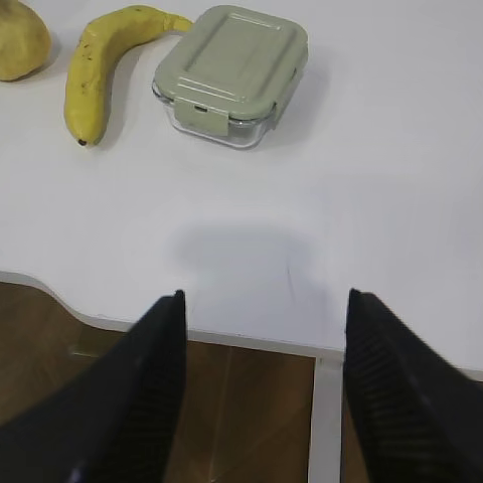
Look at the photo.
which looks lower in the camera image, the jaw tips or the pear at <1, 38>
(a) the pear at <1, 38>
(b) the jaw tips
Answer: b
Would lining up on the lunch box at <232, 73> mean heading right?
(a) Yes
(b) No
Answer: b
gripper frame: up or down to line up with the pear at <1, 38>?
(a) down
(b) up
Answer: b
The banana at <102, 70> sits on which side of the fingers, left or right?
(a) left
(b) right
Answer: a
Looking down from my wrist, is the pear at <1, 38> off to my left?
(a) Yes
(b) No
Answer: a
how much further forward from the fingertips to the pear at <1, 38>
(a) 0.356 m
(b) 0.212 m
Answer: a
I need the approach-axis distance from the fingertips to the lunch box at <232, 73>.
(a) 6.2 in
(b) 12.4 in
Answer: b
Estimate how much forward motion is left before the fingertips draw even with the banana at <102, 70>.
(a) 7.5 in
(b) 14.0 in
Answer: b
